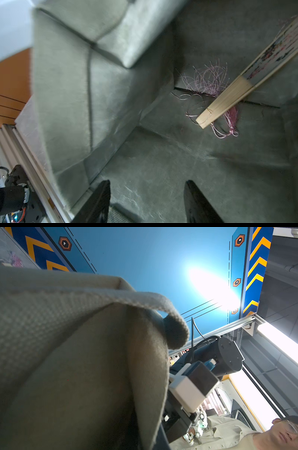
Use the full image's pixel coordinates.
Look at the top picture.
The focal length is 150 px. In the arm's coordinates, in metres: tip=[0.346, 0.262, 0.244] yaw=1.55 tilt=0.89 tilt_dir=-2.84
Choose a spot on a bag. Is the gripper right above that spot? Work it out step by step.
Bag: at (169, 176)
Going straight down, the gripper lands at: (182, 177)
Gap right in the image ~ -0.017 m
Gap up in the image ~ 0.001 m
Image right, in the arm's axes = (cos(yaw), sin(yaw)) = (cos(1.55), sin(1.55)) = (0.021, 1.000)
Image up, in the arm's axes = (-sin(yaw), cos(yaw)) = (-1.000, 0.021)
Move = gap right * image right + gap up * image up = -0.017 * (0.021, 1.000) + 0.001 * (-1.000, 0.021) = (-0.001, -0.017) m
New position = tip + move = (0.346, 0.262) + (-0.001, -0.017) = (0.345, 0.245) m
Length of the move = sqrt((-0.001)**2 + (-0.017)**2) = 0.017 m
Lined up (within 0.02 m)? 0.017 < 0.02, so yes
